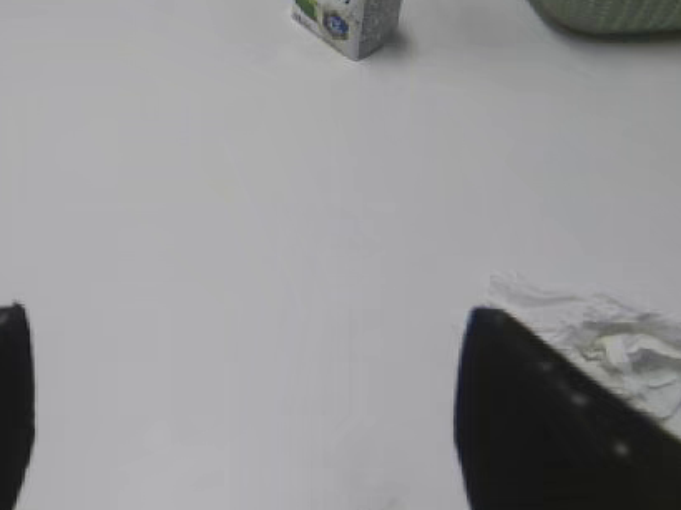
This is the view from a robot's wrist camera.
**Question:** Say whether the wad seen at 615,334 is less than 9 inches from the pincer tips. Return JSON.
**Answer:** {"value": false}

